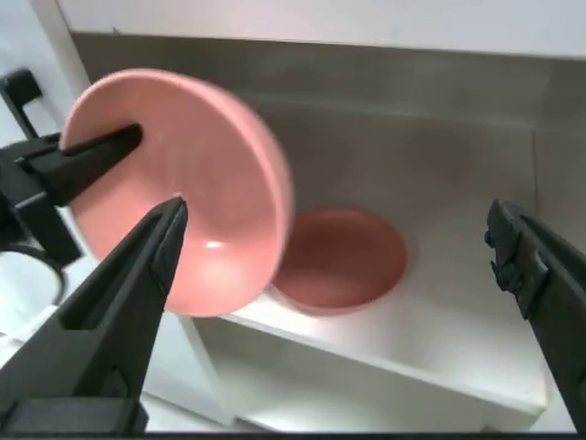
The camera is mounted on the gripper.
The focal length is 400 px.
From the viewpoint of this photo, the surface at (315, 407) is 61cm away.
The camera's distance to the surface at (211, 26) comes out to 20cm.
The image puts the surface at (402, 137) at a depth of 64cm.
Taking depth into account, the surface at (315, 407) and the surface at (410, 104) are 53cm apart.
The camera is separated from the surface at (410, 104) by 69cm.
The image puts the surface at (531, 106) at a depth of 64cm.
